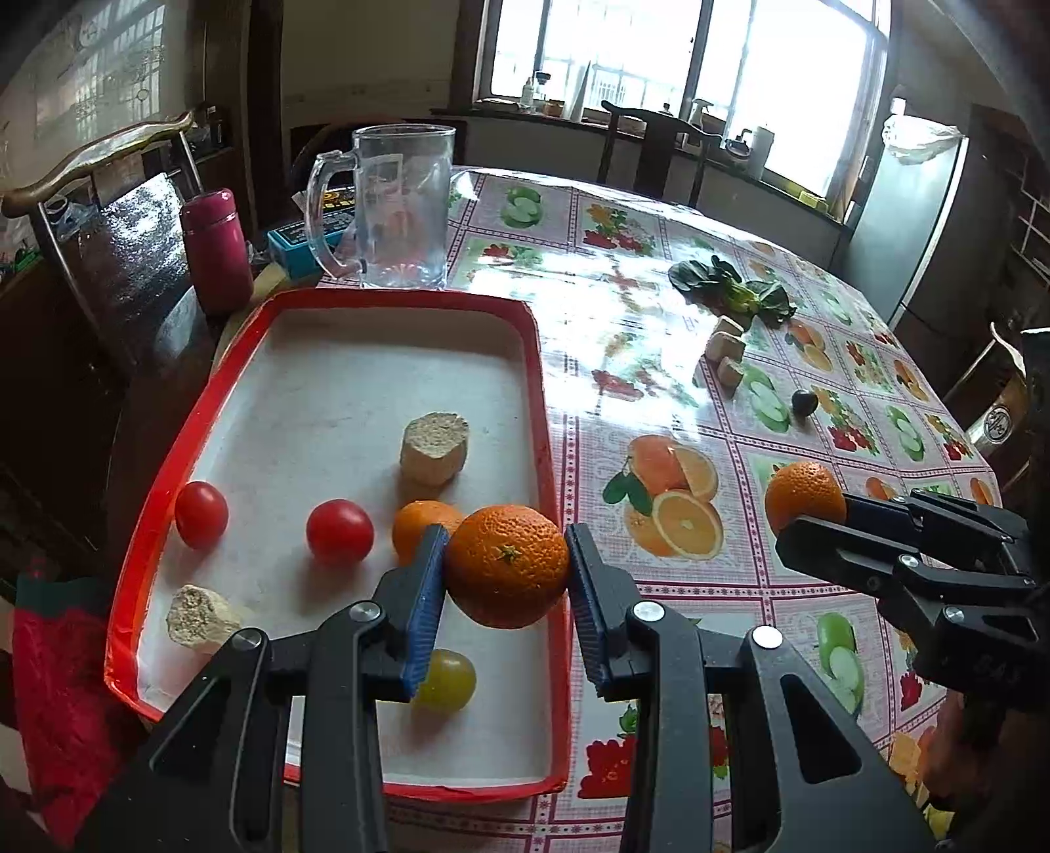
Seen from the camera, in which direction would pushing the tomato located at (202, 514) sideways first bring it nearer to the pale cut chunk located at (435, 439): right or left?
A. left
B. right
-> B
In a left-to-right scan of the image, is the tomato located at (202, 514) met before or after the midpoint?
A. before
B. after
-> A
